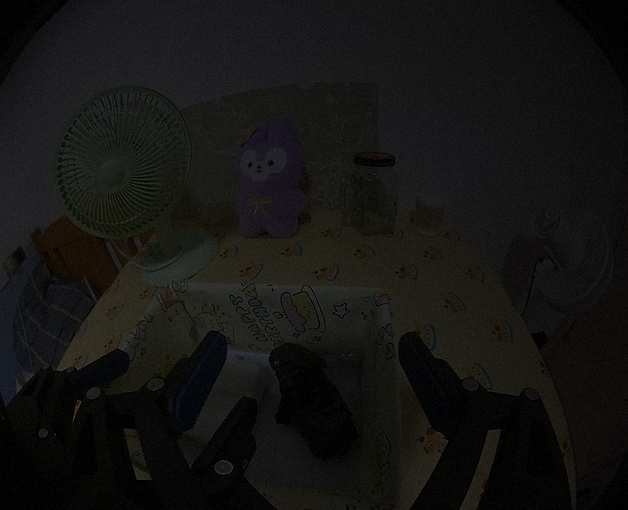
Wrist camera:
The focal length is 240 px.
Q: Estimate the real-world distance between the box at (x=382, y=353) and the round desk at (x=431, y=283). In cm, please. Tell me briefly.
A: approx 21.8 cm
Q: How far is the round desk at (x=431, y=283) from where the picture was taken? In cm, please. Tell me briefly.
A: 31.1 cm, roughly.
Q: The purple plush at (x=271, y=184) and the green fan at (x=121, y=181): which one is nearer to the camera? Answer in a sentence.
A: The green fan is nearer the lens.
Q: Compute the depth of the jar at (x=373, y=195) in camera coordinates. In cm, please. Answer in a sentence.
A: It's roughly 38.0 cm from the lens.
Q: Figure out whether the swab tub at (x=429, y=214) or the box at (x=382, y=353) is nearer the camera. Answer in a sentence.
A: The nearer one is the box.
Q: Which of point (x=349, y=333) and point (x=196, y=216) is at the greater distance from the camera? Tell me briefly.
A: Point (x=196, y=216), I'd say.
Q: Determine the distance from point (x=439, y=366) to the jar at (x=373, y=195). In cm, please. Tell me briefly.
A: Straight line: 34.4 cm.
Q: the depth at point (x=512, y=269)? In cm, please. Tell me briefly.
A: Roughly 58.6 cm from the viewpoint.
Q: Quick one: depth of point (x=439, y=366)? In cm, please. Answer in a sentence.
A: Point (x=439, y=366) sits about 8.0 cm away.
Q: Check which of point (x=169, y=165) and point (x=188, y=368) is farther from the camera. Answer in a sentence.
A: Point (x=169, y=165) is further.
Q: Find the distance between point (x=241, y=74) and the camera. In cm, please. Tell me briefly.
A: 34.8 cm.
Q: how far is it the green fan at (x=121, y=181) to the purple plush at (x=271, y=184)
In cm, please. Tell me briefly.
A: Close to 24.7 cm.
